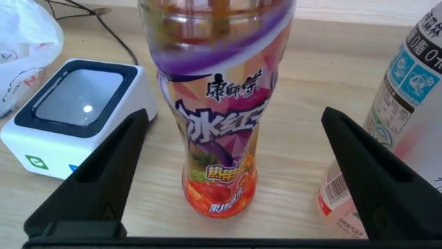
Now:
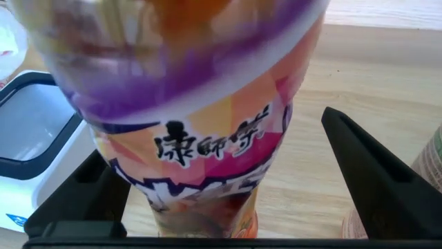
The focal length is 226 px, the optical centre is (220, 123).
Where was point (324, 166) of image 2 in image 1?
[313, 140]
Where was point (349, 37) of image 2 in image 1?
[343, 33]
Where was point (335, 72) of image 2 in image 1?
[329, 64]
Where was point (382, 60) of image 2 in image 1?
[371, 54]
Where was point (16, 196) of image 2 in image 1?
[80, 149]
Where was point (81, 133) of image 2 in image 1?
[123, 106]
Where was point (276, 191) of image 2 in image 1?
[273, 158]
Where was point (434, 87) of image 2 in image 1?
hidden
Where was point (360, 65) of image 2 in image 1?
[351, 58]
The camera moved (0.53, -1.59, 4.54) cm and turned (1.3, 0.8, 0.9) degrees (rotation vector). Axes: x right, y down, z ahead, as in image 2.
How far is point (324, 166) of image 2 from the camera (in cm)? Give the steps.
Match in image 1: (313, 140)
Lens distortion: small
Corrected for the turn = (313, 140) rotated by (-1.3, -0.8, -0.9) degrees = (310, 144)
Parallax in y = 144 - 166 = -22 px
Pixels from centre = 144 - 123 = 21 px
Depth = (focal length * move down - pixels from centre * move ahead) / parallax = (226 * (-1.59) - 21 * 4.54) / (-22) = (-359.34 - 95.34) / (-22) = -454.68 / (-22) = 20.7 cm
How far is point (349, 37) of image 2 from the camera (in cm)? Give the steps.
Match in image 1: (343, 33)
Lens distortion: small
Corrected for the turn = (343, 33) rotated by (-1.3, -0.8, -0.9) degrees = (337, 38)
Parallax in x = 337 - 349 = -12 px
Pixels from centre = 337 - 220 = 117 px
Depth = (focal length * move right - pixels from centre * move ahead) / parallax = (226 * 0.53 - 117 * 4.54) / (-12) = (119.78 - 531.18) / (-12) = -411.4 / (-12) = 34.3 cm
